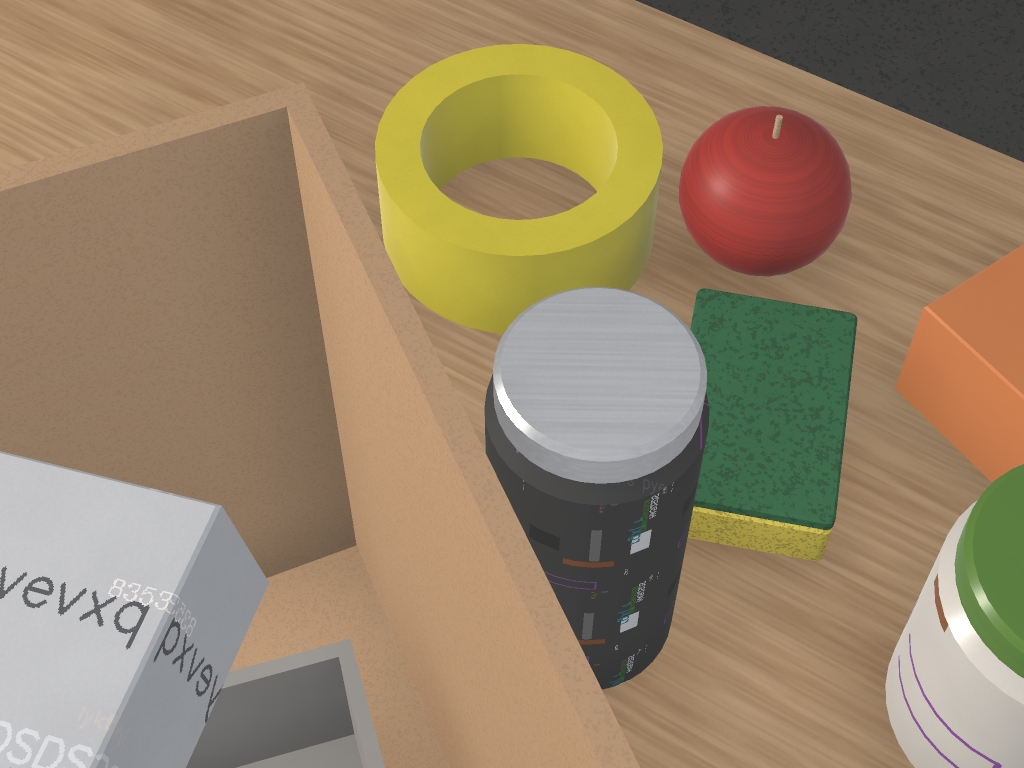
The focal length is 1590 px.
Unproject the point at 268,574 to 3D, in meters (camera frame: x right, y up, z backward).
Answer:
(-0.085, -0.066, -0.552)

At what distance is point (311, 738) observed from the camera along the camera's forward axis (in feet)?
1.676

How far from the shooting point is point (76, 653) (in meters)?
0.314

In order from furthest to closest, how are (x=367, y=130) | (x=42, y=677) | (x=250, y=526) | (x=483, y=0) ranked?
(x=483, y=0)
(x=367, y=130)
(x=250, y=526)
(x=42, y=677)

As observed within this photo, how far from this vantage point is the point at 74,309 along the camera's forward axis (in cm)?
40.8

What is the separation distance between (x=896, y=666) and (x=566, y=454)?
0.165 meters

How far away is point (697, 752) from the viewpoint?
20.52 inches

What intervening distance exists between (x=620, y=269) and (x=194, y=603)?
0.317m

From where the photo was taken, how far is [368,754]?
0.453 m

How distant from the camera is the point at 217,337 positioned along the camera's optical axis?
441mm

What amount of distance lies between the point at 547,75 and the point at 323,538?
210 millimetres

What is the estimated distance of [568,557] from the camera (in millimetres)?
453

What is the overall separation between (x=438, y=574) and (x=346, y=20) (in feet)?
1.269

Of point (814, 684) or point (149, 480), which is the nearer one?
point (149, 480)

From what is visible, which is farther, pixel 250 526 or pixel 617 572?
pixel 250 526

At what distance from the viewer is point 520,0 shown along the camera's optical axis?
727 millimetres

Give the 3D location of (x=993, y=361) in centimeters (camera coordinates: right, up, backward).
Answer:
(16.6, 0.8, -54.7)
